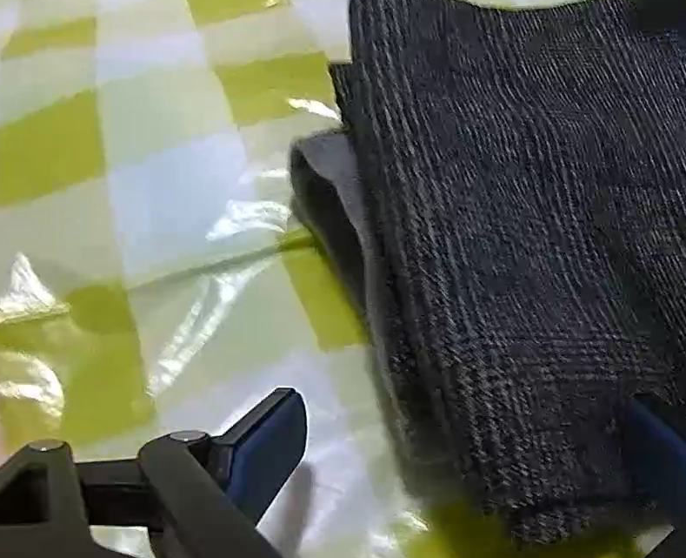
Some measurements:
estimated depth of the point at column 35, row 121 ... 26.7 centimetres
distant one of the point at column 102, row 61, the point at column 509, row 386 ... The point at column 102, row 61
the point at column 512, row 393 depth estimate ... 13.2 centimetres
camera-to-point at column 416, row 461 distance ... 17.0 centimetres
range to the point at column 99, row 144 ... 25.5 centimetres
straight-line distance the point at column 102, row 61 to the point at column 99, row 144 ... 6.7 centimetres
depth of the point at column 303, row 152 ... 21.1 centimetres
